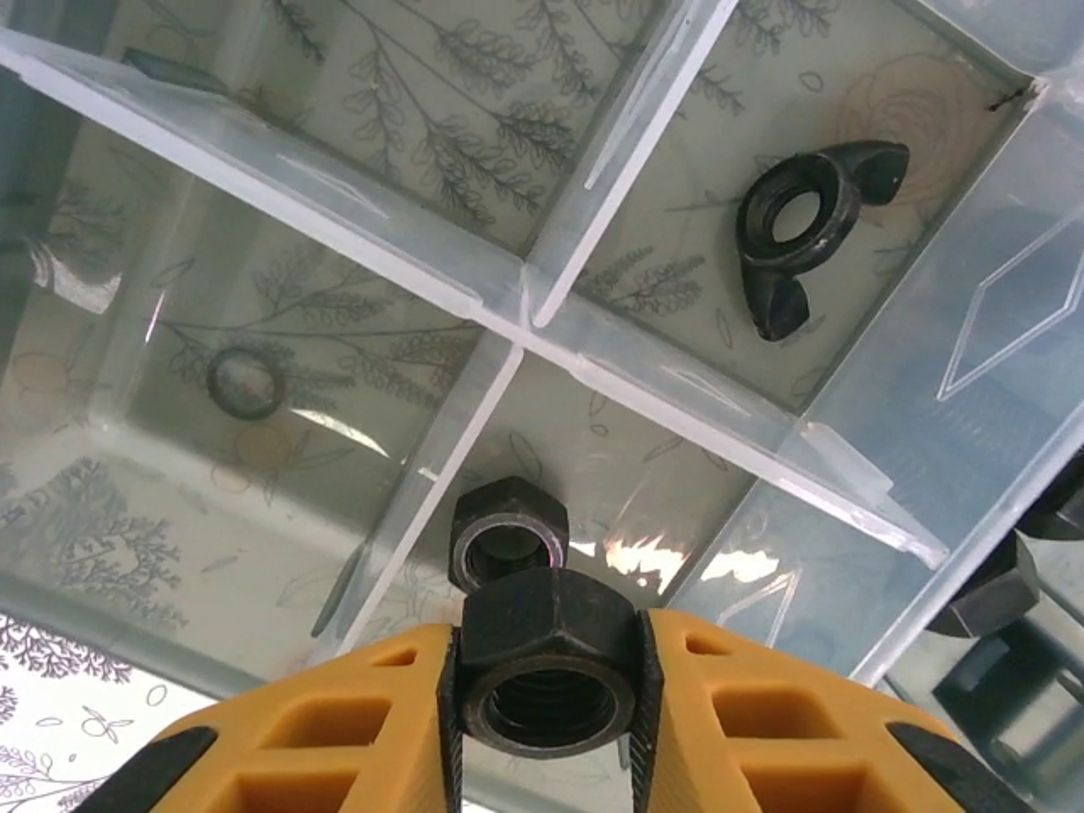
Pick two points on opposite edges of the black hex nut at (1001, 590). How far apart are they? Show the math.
Physical size ≈ 2.1 cm
Opposite edges: (961, 637), (1030, 558)
Size in the image = √((1030 − 961)² + (637 − 558)²) = 105 px
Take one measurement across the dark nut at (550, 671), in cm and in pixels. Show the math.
Physical size ≈ 2.6 cm
Opposite edges: (550, 569), (550, 757)
Size in the image = 757 − 569 = 188 px
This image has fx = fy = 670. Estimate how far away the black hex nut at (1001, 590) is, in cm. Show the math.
Depth = focal length × physical size / size in the image = 670 × 2.1 / 105 = 13.4 cm
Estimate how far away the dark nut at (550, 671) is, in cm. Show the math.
Depth = focal length × physical size / size in the image = 670 × 2.6 / 188 = 9.3 cm
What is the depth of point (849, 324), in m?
0.134
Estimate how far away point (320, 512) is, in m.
0.147
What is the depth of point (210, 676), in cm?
16.2
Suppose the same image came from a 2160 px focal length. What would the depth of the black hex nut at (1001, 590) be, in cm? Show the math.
Depth = focal length × physical size / size in the image = 2160 × 2.1 / 105 = 43.2 cm
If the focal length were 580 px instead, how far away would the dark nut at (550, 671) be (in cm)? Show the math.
Depth = focal length × physical size / size in the image = 580 × 2.6 / 188 = 8.0 cm
